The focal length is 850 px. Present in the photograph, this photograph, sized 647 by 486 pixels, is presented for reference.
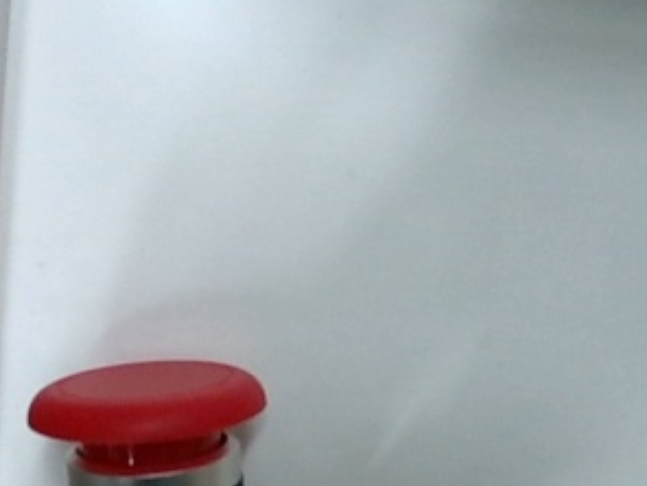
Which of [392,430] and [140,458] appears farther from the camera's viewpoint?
[392,430]

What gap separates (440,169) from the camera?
0.555 feet

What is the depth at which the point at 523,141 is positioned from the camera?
0.170m

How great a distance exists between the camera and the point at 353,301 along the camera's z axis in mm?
168

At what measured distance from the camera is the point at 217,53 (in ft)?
0.535

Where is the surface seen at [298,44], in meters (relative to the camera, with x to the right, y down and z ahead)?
(-0.005, -0.037, 0.164)

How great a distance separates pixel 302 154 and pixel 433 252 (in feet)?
0.105

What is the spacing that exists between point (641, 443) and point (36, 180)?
0.132 meters

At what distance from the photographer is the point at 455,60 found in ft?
0.548

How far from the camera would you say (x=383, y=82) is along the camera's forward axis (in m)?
0.166

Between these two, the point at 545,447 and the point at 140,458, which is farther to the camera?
the point at 545,447

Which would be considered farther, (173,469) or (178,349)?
(178,349)

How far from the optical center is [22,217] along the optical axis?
0.158 metres

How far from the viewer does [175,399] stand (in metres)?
0.135

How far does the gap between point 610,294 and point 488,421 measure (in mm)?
35

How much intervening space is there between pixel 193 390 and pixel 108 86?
0.061 m

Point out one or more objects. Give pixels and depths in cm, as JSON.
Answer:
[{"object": "red button", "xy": [145, 403], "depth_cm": 13.3}]

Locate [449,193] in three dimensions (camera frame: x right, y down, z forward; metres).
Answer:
(0.024, -0.009, 0.170)
